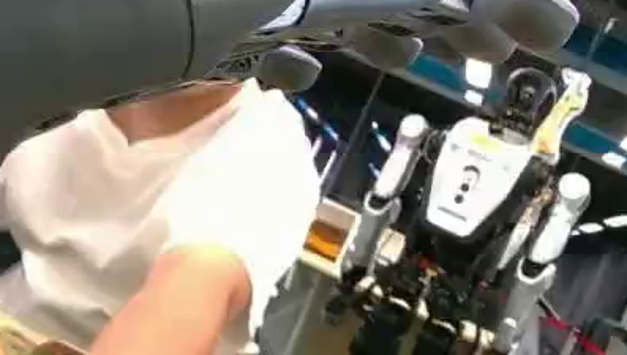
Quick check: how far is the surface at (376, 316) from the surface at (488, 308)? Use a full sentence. The surface at (488, 308) lies at a distance from the surface at (376, 316) of about 0.4 m.
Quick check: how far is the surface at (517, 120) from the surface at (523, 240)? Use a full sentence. The surface at (523, 240) lies at a distance from the surface at (517, 120) of about 0.4 m.
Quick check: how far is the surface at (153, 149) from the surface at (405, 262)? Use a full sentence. The surface at (405, 262) lies at a distance from the surface at (153, 149) of about 1.5 m.
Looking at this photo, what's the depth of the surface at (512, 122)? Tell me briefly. The surface at (512, 122) is at a depth of 2.2 m.
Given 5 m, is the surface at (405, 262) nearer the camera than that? yep
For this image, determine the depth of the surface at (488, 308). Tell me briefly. The scene depth at the surface at (488, 308) is 2.2 m.
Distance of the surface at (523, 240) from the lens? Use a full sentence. From where the picture was taken, the surface at (523, 240) is about 2.1 m away.
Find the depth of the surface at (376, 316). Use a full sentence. From the viewpoint of this photo, the surface at (376, 316) is 2.3 m away.
